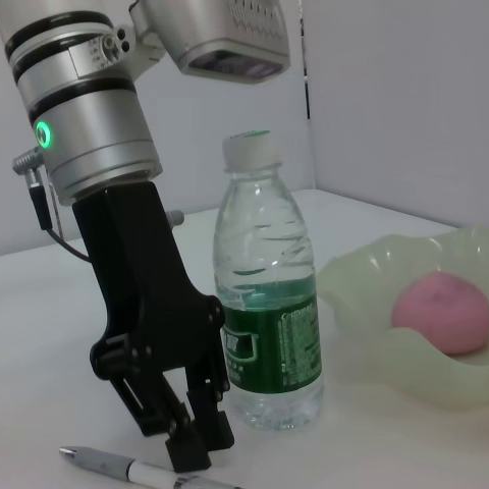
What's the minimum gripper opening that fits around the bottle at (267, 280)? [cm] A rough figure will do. 6 cm
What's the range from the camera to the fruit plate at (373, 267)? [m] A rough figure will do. 0.50 m
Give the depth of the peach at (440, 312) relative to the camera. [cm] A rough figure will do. 42 cm
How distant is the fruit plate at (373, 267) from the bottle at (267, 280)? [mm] 186 mm
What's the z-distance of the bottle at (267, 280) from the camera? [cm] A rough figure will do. 35 cm
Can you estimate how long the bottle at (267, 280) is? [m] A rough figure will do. 0.18 m
